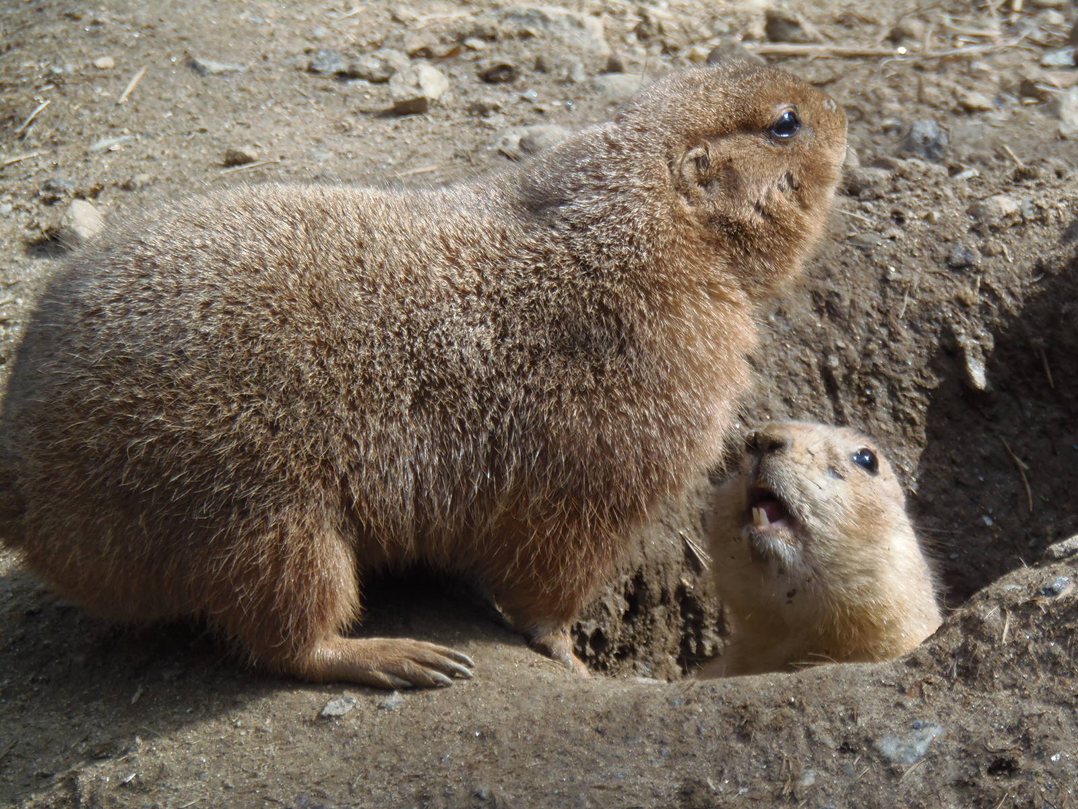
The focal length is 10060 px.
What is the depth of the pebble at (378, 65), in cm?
400.0
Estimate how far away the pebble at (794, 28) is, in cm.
406.0
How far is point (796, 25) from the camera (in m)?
4.054
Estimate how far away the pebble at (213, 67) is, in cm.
400.0
